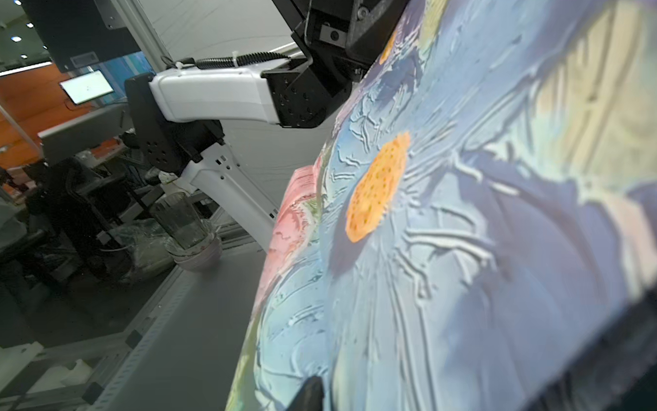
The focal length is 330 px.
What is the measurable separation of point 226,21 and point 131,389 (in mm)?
678

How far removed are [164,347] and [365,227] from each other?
0.776 metres

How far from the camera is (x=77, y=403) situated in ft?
2.297

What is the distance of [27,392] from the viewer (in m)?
0.775

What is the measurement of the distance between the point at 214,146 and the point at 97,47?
53.1 centimetres

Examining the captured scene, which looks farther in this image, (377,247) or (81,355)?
(81,355)

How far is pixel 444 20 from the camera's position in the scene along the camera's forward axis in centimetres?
12.3

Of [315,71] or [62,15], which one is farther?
[62,15]

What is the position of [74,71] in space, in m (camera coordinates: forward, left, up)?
(0.797, 0.520, 0.261)

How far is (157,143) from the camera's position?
453mm

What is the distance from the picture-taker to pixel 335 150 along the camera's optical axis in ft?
0.561

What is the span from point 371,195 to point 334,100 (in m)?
0.224

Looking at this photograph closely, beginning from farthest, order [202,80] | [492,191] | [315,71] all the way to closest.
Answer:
[202,80]
[315,71]
[492,191]

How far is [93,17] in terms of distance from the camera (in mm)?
790

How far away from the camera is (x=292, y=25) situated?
0.283 metres

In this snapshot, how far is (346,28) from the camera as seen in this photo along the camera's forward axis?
9.21 inches

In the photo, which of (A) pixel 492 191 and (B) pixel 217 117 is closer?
(A) pixel 492 191

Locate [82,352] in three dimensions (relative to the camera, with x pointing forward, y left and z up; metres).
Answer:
(0.824, 0.525, -0.301)

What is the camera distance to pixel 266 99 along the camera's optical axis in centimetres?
36.0

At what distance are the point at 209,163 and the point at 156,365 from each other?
460 millimetres

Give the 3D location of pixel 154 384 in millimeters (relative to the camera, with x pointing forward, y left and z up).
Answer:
(670, 312, -308)

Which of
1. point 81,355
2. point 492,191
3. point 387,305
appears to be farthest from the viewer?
point 81,355

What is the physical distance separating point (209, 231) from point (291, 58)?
0.651 metres
